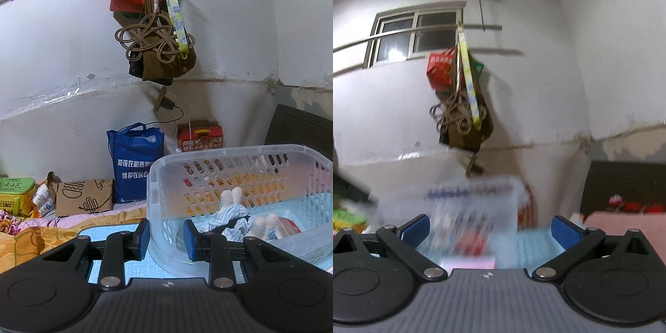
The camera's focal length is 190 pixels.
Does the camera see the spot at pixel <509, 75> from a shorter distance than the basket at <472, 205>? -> No.
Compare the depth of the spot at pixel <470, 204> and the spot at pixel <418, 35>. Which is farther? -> spot at pixel <418, 35>
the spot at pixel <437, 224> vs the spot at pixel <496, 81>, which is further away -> spot at pixel <496, 81>
